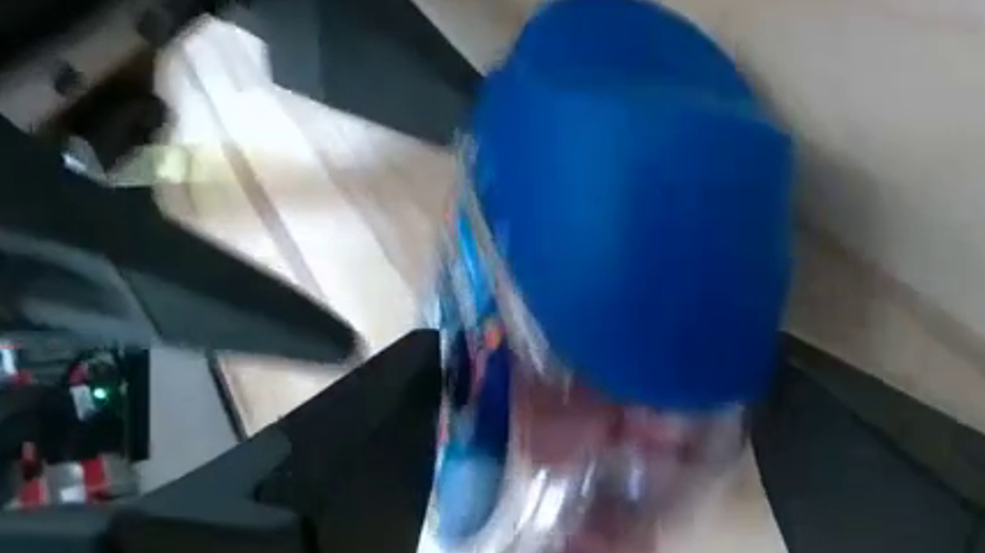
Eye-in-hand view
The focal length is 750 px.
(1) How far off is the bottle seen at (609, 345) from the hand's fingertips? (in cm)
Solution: 2.4 centimetres
